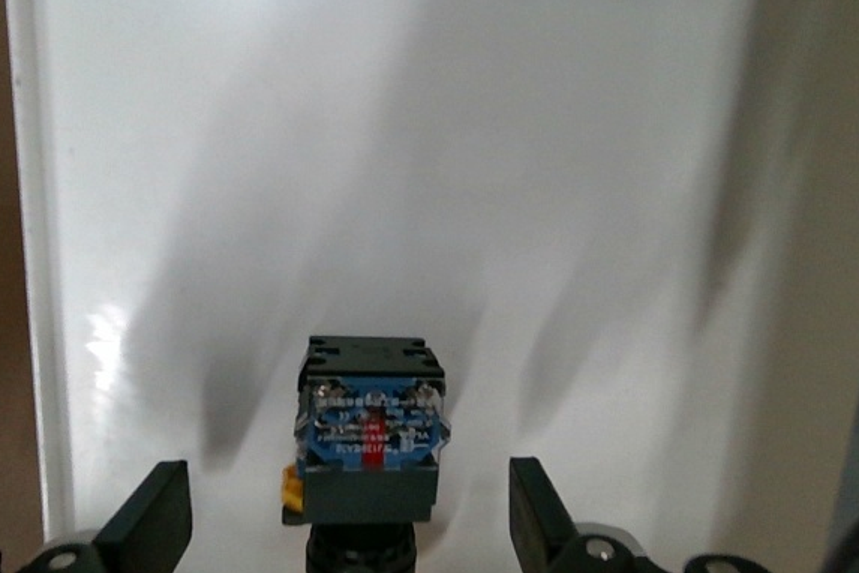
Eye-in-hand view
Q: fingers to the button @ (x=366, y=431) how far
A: Around 0.014 metres, I'd say.
